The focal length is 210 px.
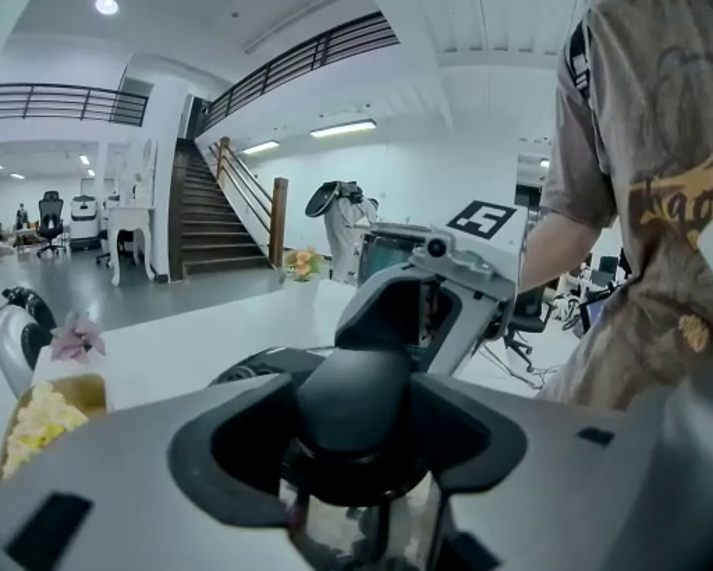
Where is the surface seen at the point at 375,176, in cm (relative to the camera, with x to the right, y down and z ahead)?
(32.0, -179.4, 318.3)

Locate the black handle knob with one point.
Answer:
[354, 401]

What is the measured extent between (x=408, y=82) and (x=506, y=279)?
9.692ft

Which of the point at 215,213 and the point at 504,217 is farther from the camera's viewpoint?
the point at 215,213

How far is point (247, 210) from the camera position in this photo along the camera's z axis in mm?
3182

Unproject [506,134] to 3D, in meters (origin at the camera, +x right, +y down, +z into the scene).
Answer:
(2.088, -2.044, 2.138)

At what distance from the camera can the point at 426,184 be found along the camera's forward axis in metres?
2.820

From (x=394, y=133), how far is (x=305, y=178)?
194.4cm

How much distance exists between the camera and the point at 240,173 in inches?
123.45

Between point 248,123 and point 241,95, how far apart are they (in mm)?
822

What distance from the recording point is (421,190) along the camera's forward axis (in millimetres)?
2877

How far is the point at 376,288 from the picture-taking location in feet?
0.599

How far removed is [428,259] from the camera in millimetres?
188

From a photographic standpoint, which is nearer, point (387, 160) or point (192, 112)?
point (387, 160)

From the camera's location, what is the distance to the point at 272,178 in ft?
14.150

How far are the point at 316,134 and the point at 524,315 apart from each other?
375.9cm

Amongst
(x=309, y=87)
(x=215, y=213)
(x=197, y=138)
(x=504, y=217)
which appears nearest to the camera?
(x=504, y=217)

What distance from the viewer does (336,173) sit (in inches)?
138.35
